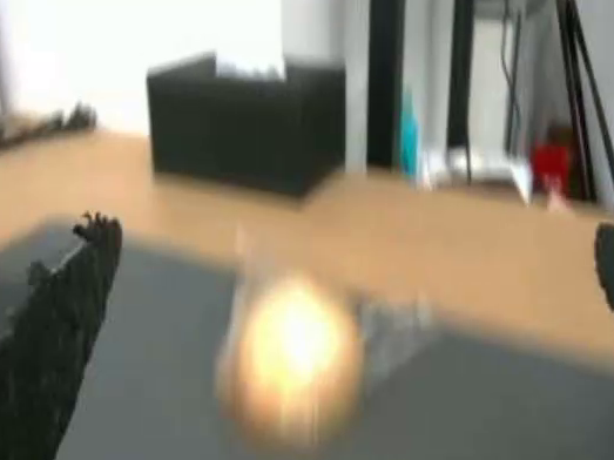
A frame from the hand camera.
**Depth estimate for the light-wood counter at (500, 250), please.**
about 20.4 in

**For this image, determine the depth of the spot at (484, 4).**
about 63.8 in

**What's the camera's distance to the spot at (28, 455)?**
about 3.5 in

